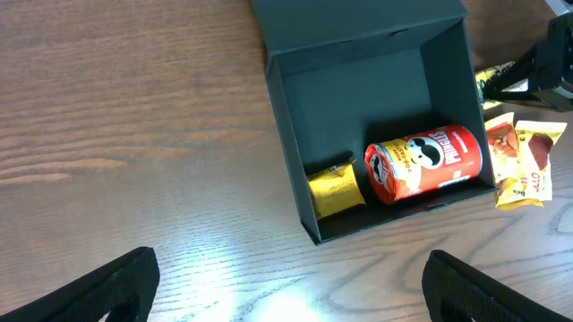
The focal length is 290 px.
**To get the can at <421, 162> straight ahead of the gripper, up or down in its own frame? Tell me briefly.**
Move the gripper down.

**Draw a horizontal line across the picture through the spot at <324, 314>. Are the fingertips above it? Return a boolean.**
True.

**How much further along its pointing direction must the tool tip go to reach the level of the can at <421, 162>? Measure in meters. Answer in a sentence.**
The forward distance from the fingertips along the tool axis to the can at <421, 162> is 0.194 m.

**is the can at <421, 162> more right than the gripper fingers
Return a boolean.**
true

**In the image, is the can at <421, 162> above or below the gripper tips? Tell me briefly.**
The can at <421, 162> appears above the gripper tips in the image.

